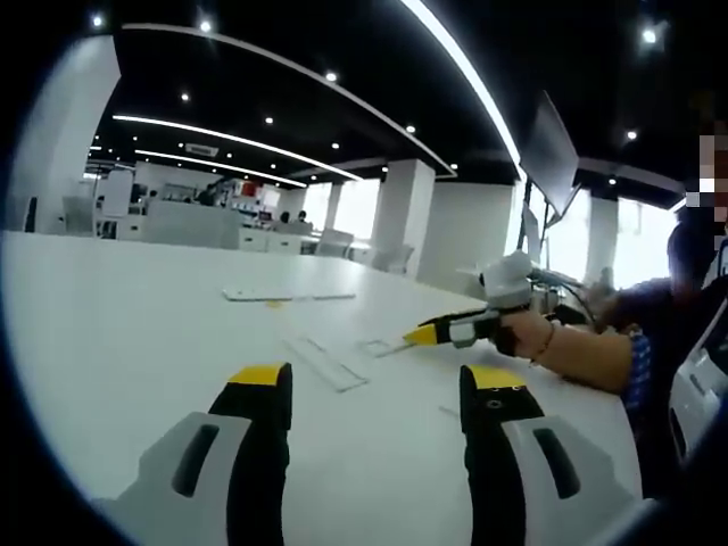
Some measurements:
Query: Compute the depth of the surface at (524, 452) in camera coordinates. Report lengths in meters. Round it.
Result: Estimated at 0.04 meters.
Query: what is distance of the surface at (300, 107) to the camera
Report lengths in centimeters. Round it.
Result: The camera is 312 centimeters from the surface at (300, 107).
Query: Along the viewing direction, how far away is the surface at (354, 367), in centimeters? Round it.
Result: Maybe 27 centimeters.
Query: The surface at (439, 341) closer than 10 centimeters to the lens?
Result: No
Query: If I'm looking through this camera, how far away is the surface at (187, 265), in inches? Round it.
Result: The surface at (187, 265) sits about 23 inches away.
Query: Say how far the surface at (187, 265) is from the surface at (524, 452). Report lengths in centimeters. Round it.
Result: It's about 82 centimeters.
